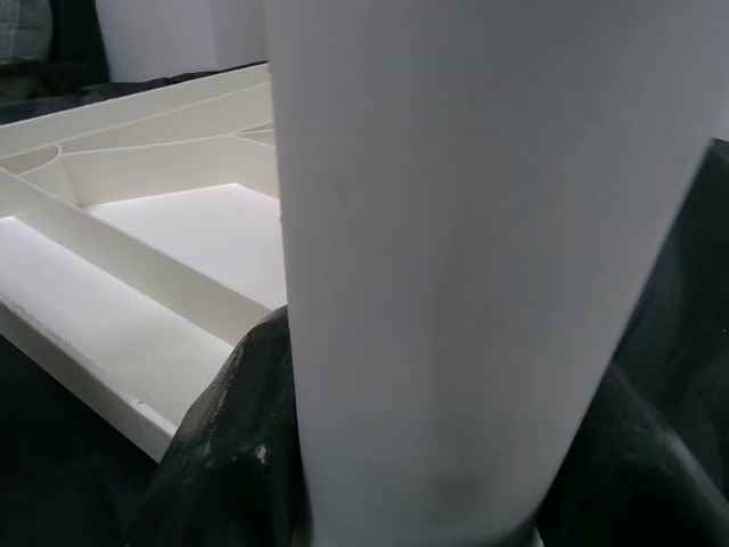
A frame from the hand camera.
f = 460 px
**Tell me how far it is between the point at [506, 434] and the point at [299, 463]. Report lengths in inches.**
Approximately 1in.

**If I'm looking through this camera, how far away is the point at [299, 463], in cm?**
Approximately 6cm.

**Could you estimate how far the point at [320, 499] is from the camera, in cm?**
Approximately 6cm.

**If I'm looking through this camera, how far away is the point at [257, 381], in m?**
Approximately 0.06m.

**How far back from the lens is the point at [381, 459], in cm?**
Approximately 6cm.

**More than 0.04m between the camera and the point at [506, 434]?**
Yes.

